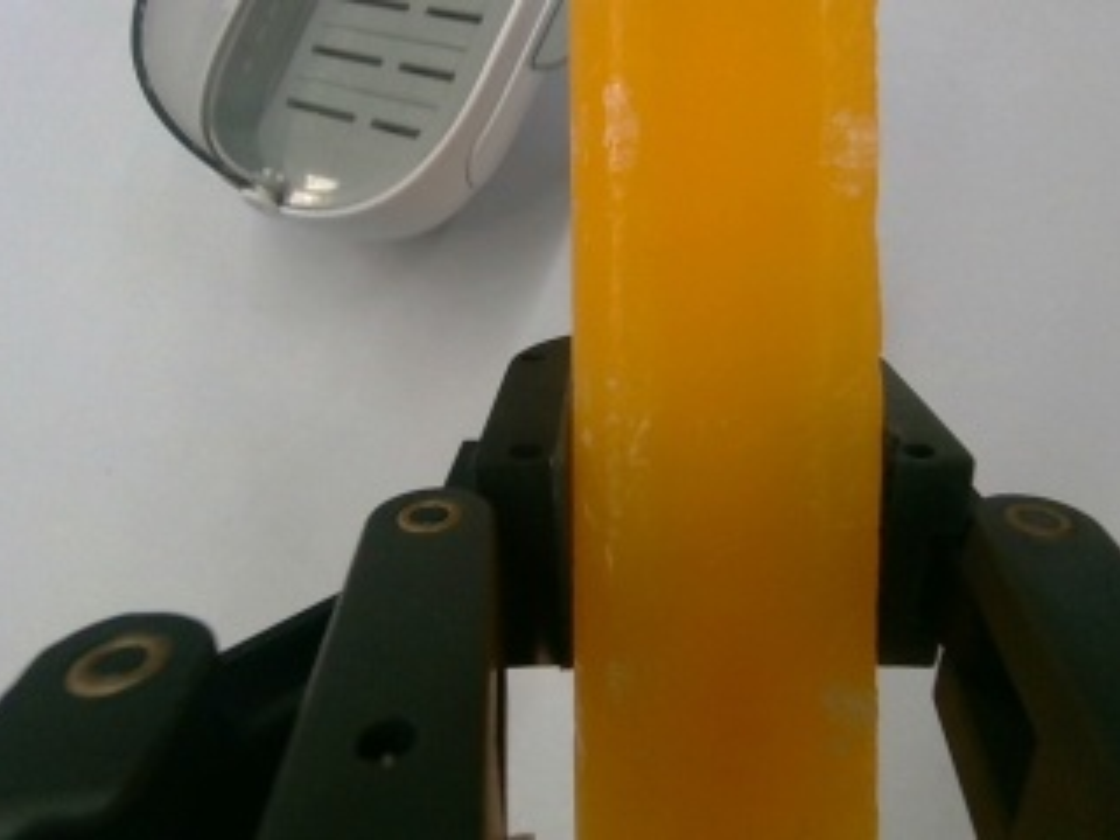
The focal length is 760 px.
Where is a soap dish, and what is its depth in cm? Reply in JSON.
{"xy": [344, 106], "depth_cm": 19.8}
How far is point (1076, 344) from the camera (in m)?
0.20
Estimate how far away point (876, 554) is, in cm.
7.9
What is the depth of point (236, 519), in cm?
21.5
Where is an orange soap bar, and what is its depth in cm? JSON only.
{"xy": [726, 404], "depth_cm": 7.7}
